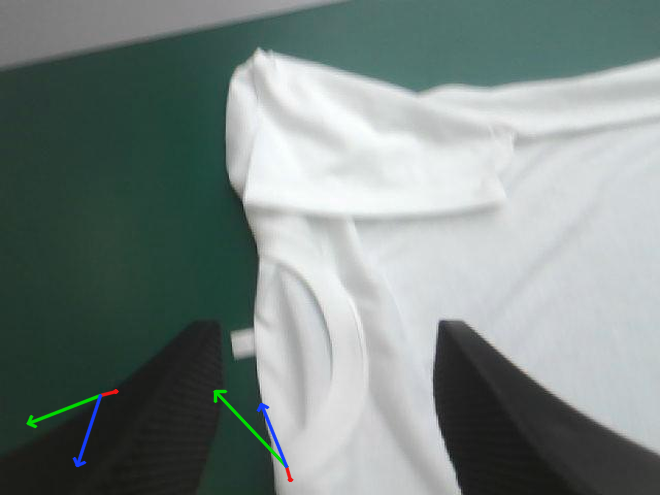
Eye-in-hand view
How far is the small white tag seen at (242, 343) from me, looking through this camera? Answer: 34.0 cm
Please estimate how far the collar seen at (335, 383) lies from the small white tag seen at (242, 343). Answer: 6.7 cm
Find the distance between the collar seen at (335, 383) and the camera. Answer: 32.3 cm
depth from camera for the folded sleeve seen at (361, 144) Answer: 37.4 cm
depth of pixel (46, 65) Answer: 47.5 cm
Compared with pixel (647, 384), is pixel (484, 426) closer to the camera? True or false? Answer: true
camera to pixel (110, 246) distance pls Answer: 38.7 cm
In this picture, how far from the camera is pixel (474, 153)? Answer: 37.1 cm
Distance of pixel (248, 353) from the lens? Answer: 33.8 cm
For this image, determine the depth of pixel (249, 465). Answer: 31.2 cm
